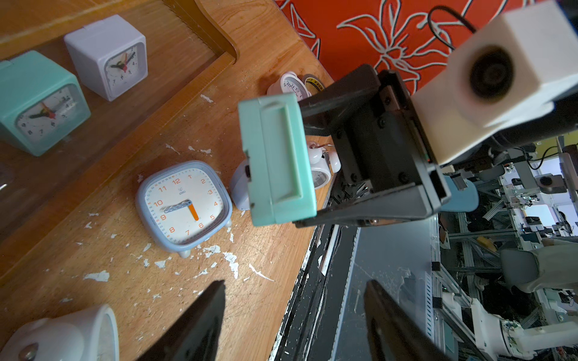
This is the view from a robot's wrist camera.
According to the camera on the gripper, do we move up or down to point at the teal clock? up
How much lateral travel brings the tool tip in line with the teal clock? left: 20.7cm
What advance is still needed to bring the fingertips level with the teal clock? 12.1cm
